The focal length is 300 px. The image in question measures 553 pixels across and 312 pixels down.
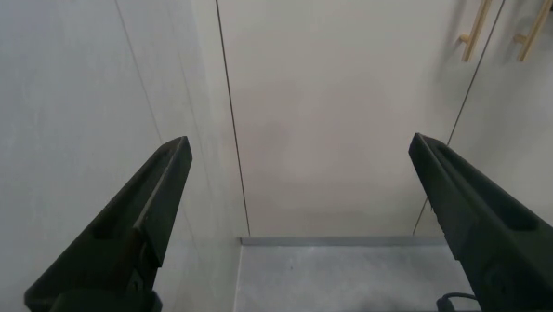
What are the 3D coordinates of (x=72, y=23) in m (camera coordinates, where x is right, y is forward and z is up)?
(-0.120, 0.179, 0.078)

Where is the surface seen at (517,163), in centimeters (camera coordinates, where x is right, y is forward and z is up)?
(47.4, 58.6, -1.5)

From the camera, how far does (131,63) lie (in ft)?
0.804

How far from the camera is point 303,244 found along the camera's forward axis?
83.1cm

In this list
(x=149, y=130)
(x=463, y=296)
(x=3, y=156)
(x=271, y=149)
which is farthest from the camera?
(x=463, y=296)

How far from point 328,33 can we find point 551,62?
35.8 cm

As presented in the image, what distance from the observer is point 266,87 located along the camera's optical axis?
0.478m

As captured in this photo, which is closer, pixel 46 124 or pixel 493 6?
pixel 46 124

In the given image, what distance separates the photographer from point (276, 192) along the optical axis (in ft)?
2.046

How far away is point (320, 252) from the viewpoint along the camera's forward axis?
32.12 inches

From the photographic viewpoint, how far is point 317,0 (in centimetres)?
40.1

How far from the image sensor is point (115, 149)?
22.6cm

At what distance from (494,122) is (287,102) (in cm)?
37.3

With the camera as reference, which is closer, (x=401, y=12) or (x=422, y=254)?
(x=401, y=12)

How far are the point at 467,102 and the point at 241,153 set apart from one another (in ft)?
1.318

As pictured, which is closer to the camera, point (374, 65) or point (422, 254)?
point (374, 65)

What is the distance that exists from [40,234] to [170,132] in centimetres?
18.1

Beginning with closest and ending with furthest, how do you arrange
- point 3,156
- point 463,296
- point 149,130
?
point 3,156, point 149,130, point 463,296

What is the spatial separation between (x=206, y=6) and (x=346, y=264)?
0.675m

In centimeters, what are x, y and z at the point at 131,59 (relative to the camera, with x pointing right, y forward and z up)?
(-11.7, 24.5, 7.8)

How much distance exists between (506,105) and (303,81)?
0.355 meters

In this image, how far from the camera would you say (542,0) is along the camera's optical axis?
0.412 meters

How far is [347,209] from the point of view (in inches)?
26.09
